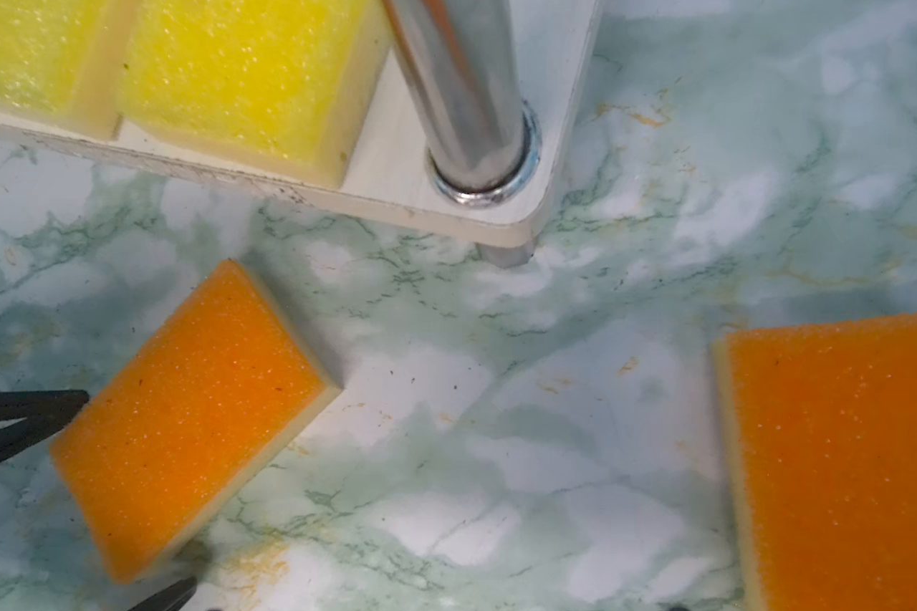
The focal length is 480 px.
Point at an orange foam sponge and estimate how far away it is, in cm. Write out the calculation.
Location: (221, 388)
Endpoints: (85, 518), (286, 321)
Apparent span = √((286 - 85)² + (518 - 321)²) = 281 px
Actual span ≈ 11.7 cm
Depth = focal length · actual span / apparent span = 480 · 11.7 / 281 = 20.0 cm
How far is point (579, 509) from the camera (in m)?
0.174
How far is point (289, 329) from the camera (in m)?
0.195
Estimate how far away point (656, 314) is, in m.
0.176
